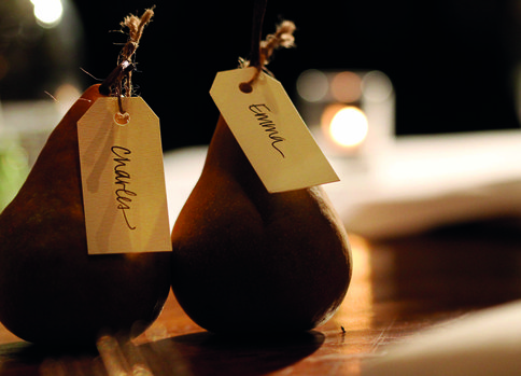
* **the pear seen at (256, 250) aperture needed:** 0.075 metres
* **real length of the paper tag seen at (123, 178):** 0.065 metres
* **the paper tag seen at (123, 178) width across:** 0.034 metres
* **the knotted twine seen at (126, 58) length estimate:** 0.045 metres
